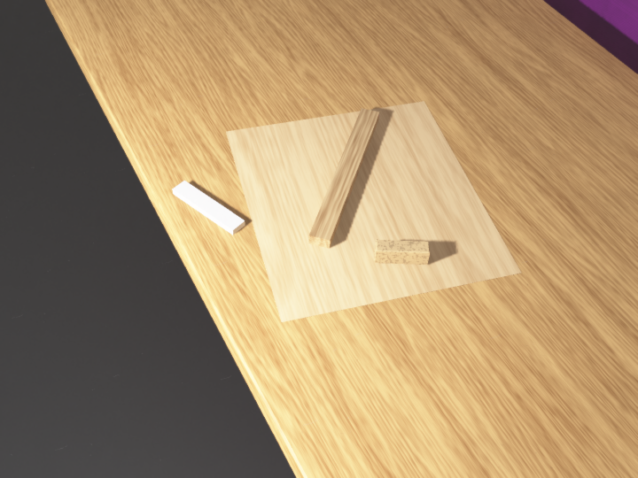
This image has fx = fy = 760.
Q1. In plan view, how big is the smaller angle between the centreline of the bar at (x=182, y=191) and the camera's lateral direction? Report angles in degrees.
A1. 40

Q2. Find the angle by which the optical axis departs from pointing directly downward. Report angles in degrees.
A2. 41

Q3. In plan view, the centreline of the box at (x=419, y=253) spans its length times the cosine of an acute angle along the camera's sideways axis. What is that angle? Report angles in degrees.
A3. 1

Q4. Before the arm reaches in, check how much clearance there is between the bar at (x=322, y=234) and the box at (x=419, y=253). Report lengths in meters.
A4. 0.043

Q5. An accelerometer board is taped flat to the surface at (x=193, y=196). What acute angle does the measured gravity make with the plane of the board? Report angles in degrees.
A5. 89

